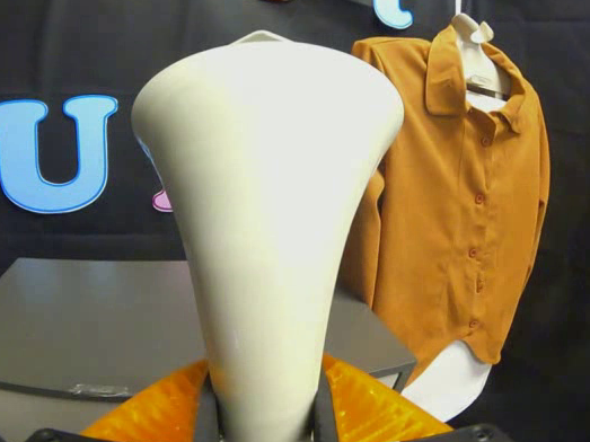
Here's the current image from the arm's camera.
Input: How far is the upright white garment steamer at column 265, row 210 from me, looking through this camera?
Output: 4.1 inches
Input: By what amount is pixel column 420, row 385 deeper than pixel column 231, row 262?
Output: 18.2 inches
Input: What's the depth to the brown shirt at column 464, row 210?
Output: 20.0 inches
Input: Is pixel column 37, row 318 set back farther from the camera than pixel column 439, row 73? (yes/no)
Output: No
